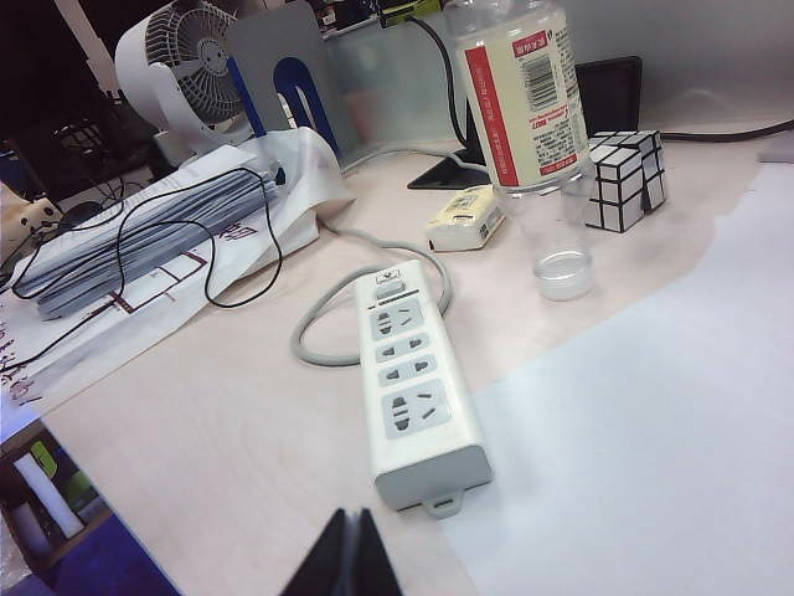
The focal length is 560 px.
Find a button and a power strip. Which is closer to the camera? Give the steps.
Button: at (390, 286), depth ≈ 40.4 cm
Power strip: at (411, 381), depth ≈ 31.2 cm
Depths: 31.2 < 40.4
Closer to the camera: power strip
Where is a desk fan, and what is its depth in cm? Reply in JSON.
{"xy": [175, 63], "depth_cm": 91.0}
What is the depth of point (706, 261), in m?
0.379
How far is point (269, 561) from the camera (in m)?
0.289
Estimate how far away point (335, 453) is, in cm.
34.0
